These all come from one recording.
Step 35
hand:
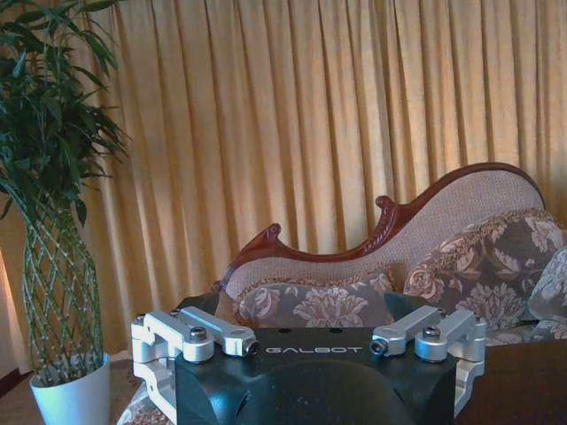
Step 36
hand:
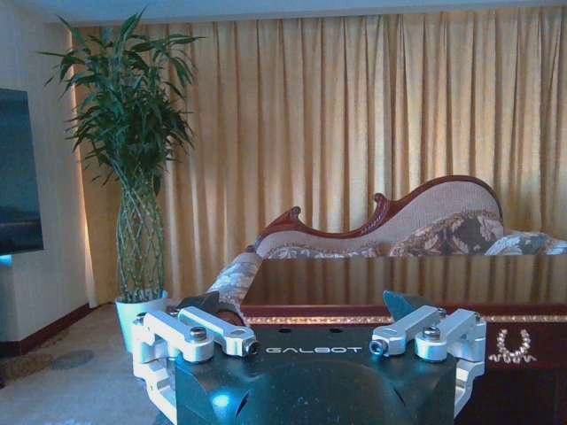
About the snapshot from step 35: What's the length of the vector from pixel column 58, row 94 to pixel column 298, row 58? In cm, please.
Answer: 134 cm.
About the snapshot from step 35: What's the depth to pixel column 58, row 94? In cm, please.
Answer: 148 cm.
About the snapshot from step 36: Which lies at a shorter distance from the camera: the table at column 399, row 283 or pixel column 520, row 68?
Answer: The table at column 399, row 283.
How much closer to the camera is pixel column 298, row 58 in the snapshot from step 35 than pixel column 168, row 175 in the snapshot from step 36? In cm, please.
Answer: 72 cm.
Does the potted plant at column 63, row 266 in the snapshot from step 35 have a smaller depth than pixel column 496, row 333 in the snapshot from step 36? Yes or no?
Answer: No.
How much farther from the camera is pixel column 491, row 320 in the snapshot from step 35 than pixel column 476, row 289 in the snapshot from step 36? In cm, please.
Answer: 56 cm.
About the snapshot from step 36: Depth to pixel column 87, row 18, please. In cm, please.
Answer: 254 cm.
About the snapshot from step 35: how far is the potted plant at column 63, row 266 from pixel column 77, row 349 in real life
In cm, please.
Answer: 41 cm.
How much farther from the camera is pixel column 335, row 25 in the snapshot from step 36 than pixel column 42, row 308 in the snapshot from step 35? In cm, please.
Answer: 119 cm.
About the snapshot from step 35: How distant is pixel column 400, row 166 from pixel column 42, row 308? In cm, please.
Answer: 211 cm.
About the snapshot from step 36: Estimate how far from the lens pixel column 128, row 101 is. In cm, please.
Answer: 208 cm.
